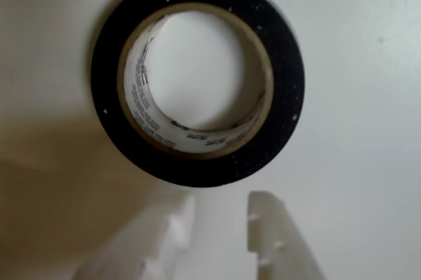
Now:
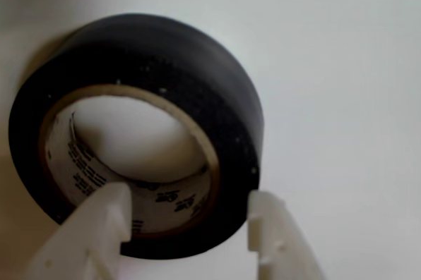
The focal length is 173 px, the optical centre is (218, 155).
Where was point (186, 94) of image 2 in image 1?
moved
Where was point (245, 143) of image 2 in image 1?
moved
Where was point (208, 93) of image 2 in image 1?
moved
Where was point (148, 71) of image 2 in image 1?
moved
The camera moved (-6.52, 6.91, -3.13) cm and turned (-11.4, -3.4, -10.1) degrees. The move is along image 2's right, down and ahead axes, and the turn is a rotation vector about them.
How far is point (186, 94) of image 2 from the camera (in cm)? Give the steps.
In image 1: it moved, so can't triangulate
Estimated depth ≈ 8.2 cm
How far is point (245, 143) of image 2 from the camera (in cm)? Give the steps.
In image 1: it moved, so can't triangulate
Estimated depth ≈ 9.1 cm
